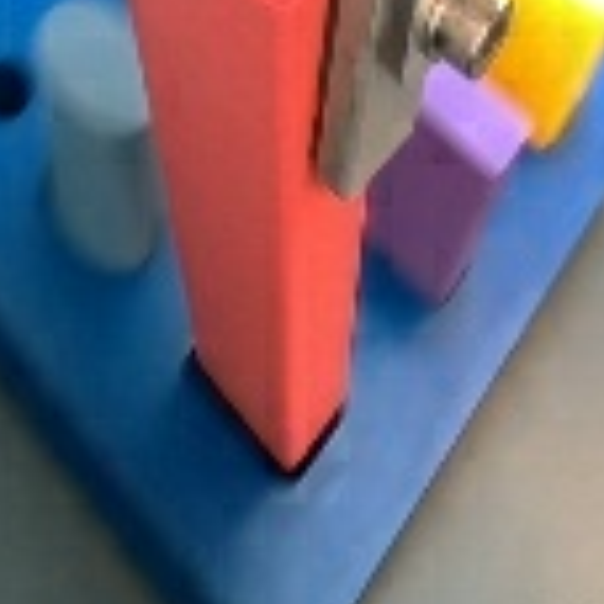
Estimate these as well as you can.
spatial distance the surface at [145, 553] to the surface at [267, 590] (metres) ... 0.044
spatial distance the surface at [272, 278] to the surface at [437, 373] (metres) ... 0.114
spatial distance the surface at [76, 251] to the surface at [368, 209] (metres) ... 0.093
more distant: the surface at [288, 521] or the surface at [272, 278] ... surface at [288, 521]
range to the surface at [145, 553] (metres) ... 0.248
